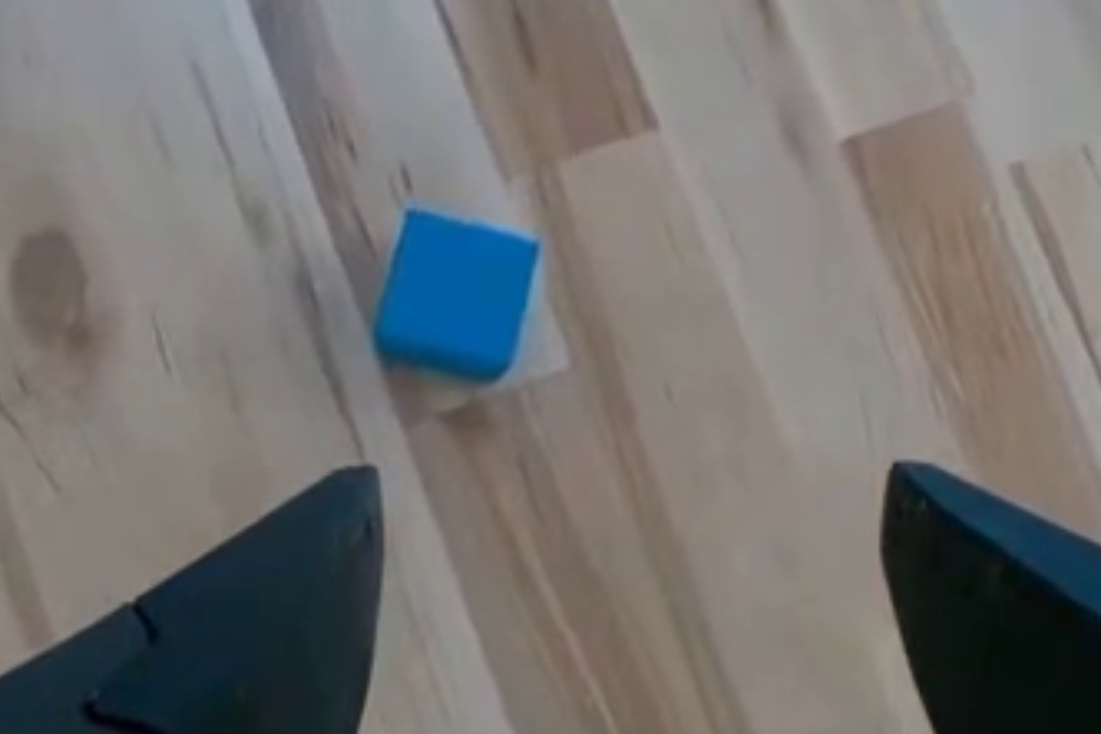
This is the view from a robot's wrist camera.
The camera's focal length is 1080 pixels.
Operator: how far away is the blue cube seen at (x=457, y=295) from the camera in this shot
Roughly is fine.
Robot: 9 inches
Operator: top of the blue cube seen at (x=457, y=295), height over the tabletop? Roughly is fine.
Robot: 1 inch
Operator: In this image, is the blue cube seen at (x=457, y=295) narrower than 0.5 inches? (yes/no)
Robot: No
